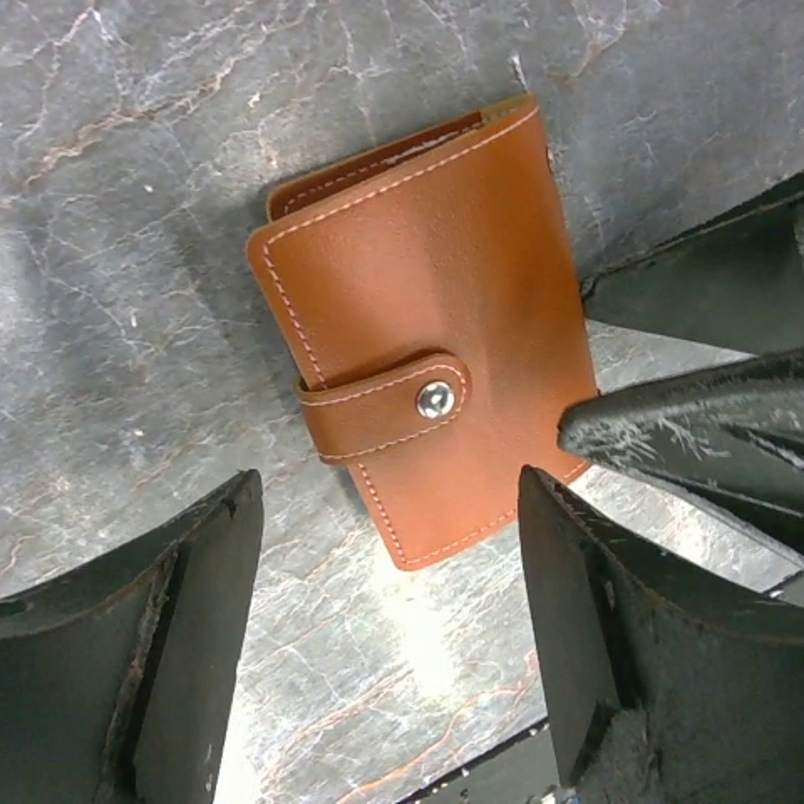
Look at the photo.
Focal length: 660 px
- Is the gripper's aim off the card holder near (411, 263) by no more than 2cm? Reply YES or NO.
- NO
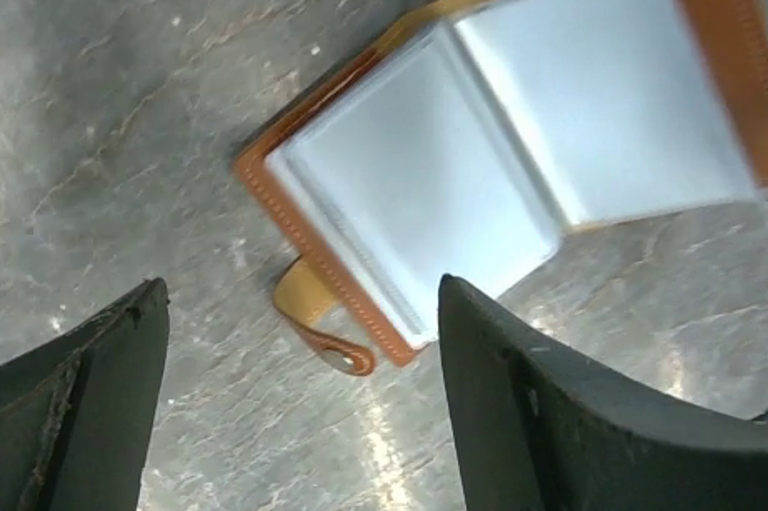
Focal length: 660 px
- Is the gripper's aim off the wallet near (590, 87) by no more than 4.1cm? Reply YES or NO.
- NO
